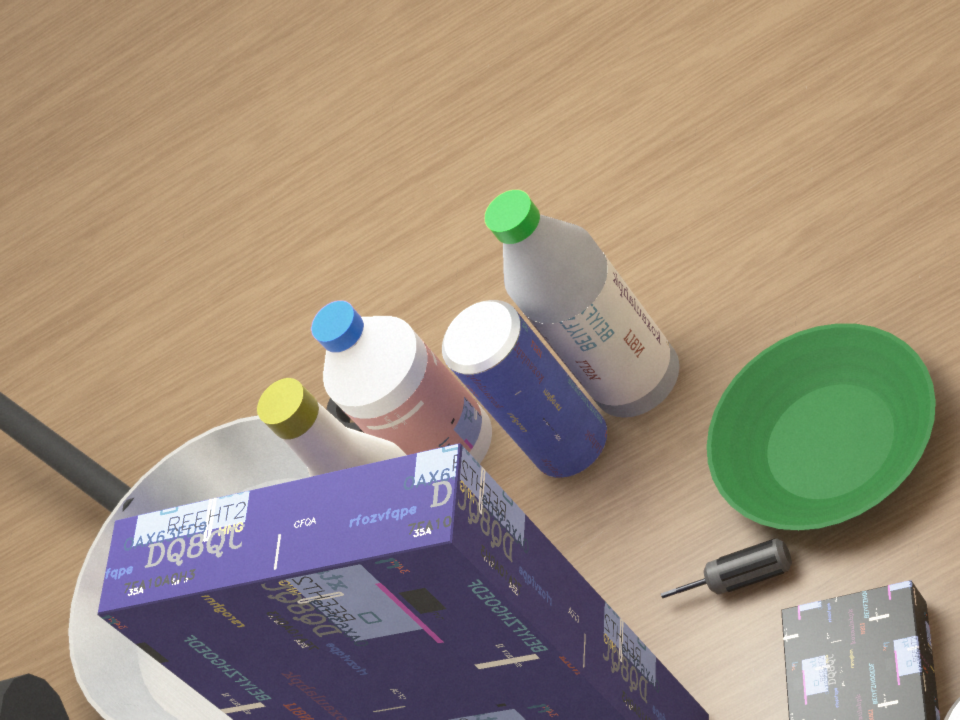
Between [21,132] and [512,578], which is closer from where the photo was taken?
[512,578]

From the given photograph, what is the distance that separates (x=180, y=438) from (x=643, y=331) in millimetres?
398

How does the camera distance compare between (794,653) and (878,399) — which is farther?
(878,399)

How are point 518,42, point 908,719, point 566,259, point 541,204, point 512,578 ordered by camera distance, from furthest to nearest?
1. point 518,42
2. point 541,204
3. point 566,259
4. point 908,719
5. point 512,578

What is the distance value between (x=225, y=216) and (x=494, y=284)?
0.280 meters

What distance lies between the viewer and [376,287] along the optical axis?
1.574 m

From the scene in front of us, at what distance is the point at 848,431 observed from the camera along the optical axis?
1307 millimetres

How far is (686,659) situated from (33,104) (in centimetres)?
90.1

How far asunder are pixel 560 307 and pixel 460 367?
0.070m

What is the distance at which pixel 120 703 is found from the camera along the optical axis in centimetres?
142.8

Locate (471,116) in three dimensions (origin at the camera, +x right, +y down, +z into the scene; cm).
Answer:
(-0.6, -18.2, 162.7)

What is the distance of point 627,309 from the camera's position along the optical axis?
52.78 inches

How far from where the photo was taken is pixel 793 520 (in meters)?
1.271

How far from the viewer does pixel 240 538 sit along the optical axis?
1.063m

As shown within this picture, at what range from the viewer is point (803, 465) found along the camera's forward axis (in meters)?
1.309

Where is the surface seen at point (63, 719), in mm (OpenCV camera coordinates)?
(-258, 223, 1351)

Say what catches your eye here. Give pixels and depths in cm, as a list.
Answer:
- screwdriver (742, 568): 126.9 cm
- can (524, 388): 131.8 cm

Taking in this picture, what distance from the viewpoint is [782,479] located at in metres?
1.310
